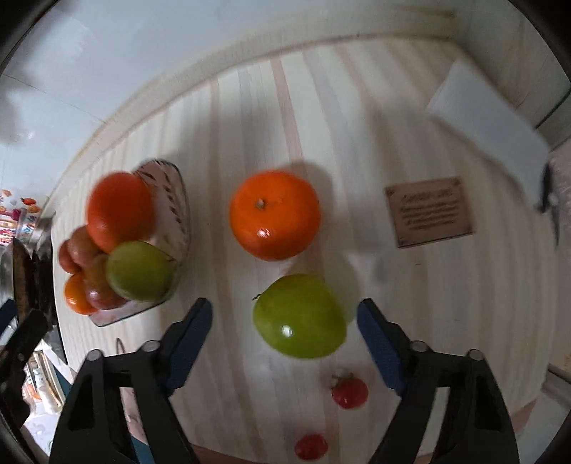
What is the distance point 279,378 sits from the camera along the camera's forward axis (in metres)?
0.164

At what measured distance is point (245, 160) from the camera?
193mm

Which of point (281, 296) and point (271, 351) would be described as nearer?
point (281, 296)

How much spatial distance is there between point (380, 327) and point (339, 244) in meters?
0.088

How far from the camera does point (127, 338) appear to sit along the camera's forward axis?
22.3cm

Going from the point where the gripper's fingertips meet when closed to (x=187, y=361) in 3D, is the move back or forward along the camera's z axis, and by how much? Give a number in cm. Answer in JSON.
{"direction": "back", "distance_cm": 5.4}

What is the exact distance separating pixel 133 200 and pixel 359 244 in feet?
0.641

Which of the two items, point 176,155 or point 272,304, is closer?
point 272,304

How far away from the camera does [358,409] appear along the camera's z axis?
14.2cm

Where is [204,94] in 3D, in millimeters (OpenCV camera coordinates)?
(-102, -188, 222)

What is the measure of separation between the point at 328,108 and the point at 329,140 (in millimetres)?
38

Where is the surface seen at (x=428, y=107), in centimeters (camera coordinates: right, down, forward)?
(13.6, -12.8, 14.7)

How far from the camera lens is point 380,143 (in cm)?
16.0

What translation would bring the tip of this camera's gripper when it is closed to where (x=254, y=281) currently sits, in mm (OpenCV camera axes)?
(-26, -4, 49)

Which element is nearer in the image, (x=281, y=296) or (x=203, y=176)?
(x=281, y=296)

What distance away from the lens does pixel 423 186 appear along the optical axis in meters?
0.148

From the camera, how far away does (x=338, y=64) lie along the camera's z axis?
177mm

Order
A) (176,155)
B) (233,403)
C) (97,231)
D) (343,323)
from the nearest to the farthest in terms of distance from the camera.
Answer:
(343,323)
(97,231)
(233,403)
(176,155)

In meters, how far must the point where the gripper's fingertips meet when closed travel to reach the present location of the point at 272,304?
0.009

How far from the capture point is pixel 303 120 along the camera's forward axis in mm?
181

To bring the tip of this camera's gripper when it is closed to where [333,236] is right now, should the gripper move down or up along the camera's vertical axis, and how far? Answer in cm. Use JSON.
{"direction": "up", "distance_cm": 4.1}

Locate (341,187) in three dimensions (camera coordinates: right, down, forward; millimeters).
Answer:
(45, -43, 166)

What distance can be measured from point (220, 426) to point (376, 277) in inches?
9.01

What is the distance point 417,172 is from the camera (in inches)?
5.90

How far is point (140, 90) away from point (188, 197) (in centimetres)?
19.9

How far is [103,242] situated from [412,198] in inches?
10.64

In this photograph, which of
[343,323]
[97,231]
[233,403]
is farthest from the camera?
[233,403]
